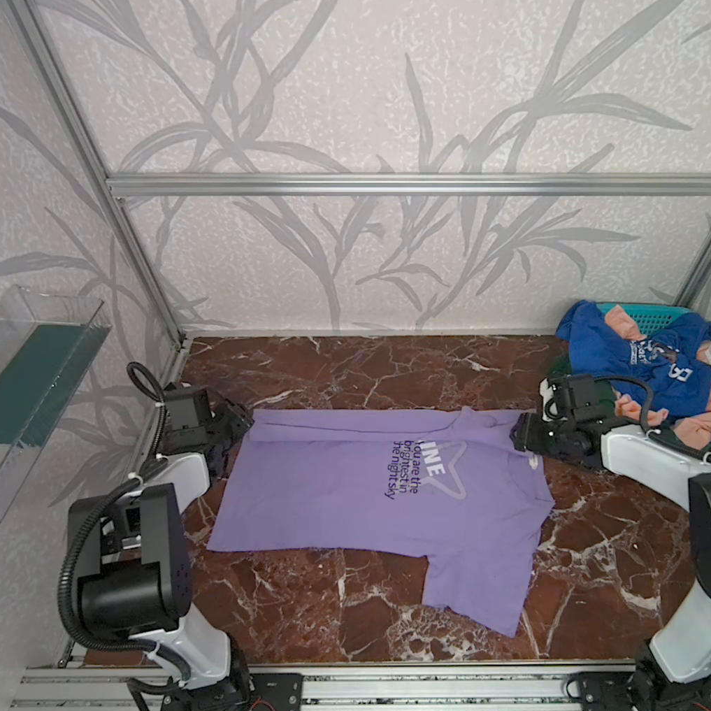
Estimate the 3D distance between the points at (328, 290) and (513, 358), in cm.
45.9
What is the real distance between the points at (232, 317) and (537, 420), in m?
0.771
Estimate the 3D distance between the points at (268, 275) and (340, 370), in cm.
26.7
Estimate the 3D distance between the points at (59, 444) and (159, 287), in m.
0.422
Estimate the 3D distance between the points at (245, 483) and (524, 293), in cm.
74.6
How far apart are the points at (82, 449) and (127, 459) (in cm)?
14.9
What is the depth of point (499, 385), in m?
1.151
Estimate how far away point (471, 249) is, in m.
1.115
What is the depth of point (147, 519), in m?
0.489
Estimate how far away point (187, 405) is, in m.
0.745
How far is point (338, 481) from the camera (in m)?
1.002
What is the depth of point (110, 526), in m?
0.509
